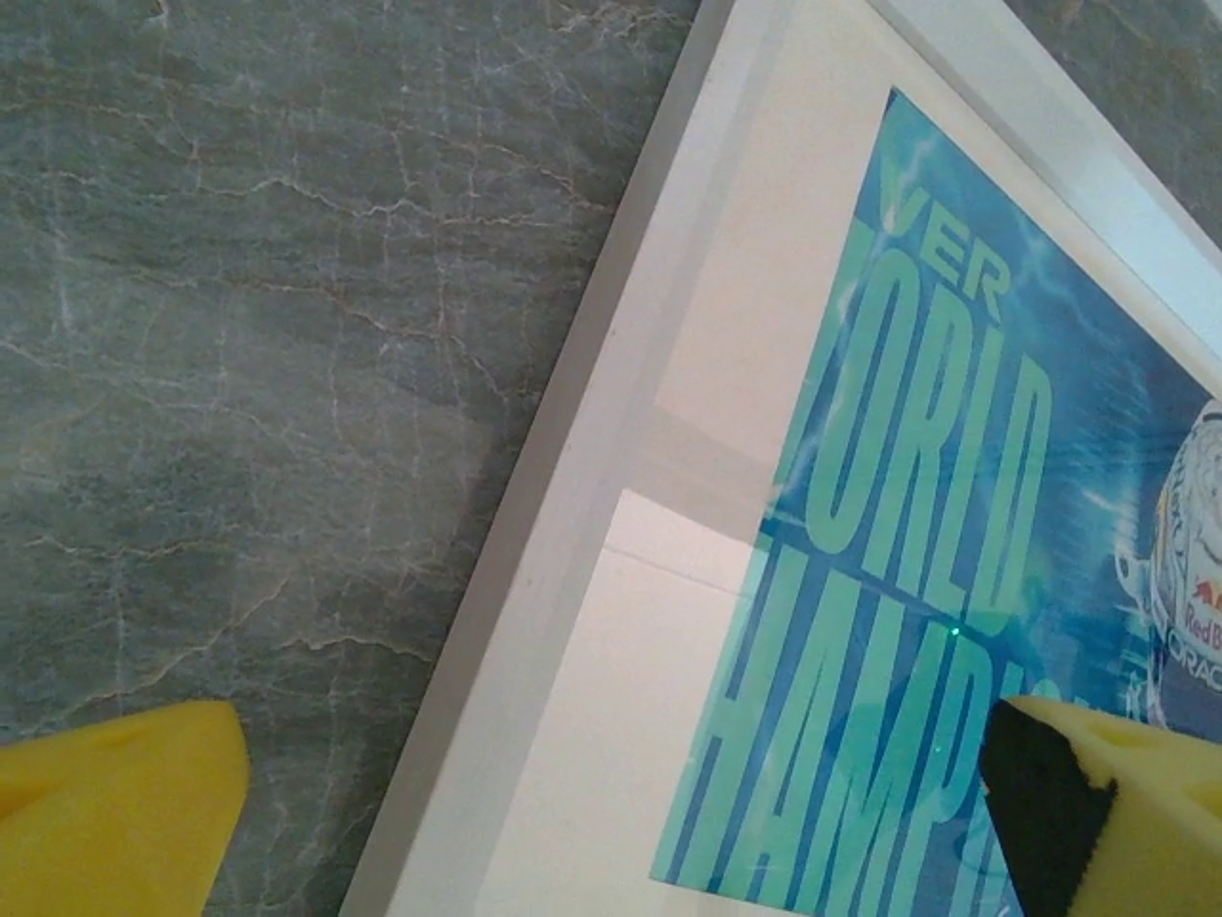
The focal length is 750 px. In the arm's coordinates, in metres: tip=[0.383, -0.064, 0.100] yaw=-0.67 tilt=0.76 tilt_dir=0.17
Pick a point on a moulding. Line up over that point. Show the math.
Moulding: pixel (573, 476)
Spot straight below the gripper: (407, 647)
Offset right in the image ≈ 0.042 m
Offset up in the image ≈ 0.040 m
Image right, in the arm's axes = (cos(yaw), sin(yaw)) = (cos(-0.67), sin(-0.67)) = (0.784, -0.621)
Image up, in the arm's axes = (-sin(yaw), cos(yaw)) = (0.621, 0.784)
Move = offset right · image right + offset up · image up = 0.042 · (0.784, -0.621) + 0.040 · (0.621, 0.784) = (0.058, 0.005) m
Goal = tip + move = (0.383, -0.064) + (0.058, 0.005) = (0.441, -0.059) m
Distance to move = √(0.058² + 0.005²) = 0.058 m
Lined up before the move (within 0.02 m)? 0.058 ≥ 0.02, so no
